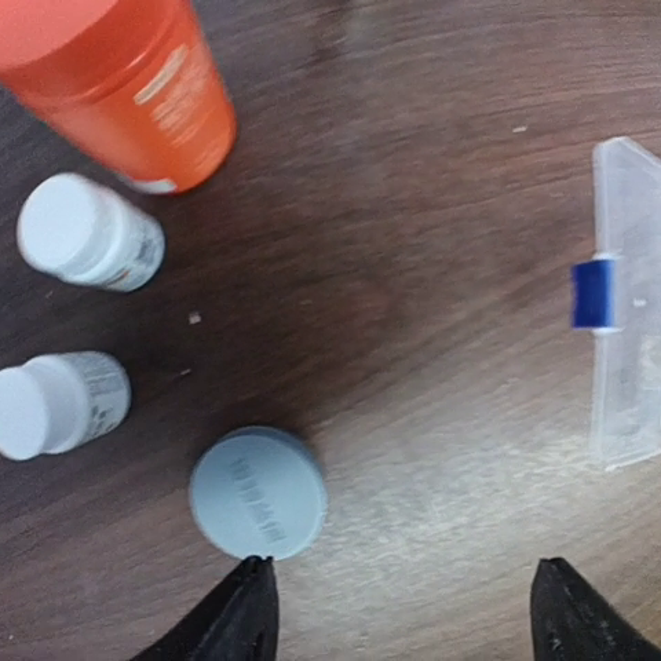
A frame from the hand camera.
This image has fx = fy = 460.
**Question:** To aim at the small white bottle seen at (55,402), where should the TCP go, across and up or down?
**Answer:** left by 108 mm, up by 23 mm

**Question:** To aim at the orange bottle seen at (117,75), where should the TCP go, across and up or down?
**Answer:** left by 68 mm, up by 110 mm

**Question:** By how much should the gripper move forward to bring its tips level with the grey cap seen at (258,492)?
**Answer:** 59 mm

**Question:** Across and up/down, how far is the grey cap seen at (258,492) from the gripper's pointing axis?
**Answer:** left by 54 mm, down by 28 mm

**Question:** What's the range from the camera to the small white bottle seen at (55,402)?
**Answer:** 115 mm

